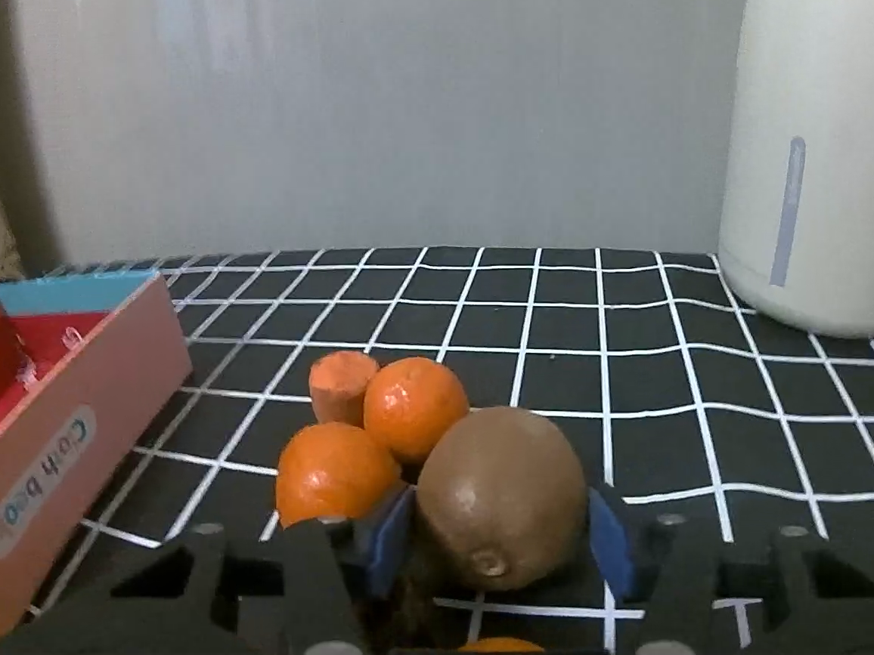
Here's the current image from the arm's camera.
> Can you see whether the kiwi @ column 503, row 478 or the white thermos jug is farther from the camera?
I'd go with the white thermos jug.
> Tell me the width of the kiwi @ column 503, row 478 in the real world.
Just about 0.04 m.
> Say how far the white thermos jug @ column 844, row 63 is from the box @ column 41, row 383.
They're about 0.37 m apart.
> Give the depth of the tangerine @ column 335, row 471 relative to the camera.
About 0.16 m.
